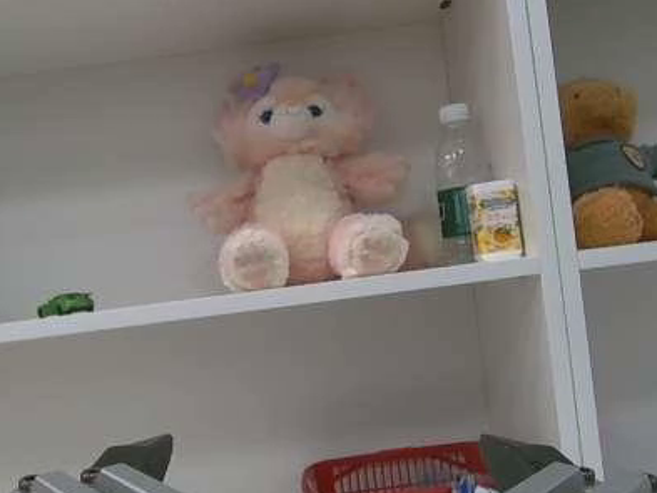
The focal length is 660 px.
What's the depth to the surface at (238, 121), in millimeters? Somewhere near 789 mm.
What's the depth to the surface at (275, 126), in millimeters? Somewhere near 758 mm.
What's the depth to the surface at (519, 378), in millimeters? Somewhere near 736 mm.
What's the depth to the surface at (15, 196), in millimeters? Somewhere near 852 mm.
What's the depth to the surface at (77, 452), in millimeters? Somewhere near 835 mm.
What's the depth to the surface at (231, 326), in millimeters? Somewhere near 856 mm.
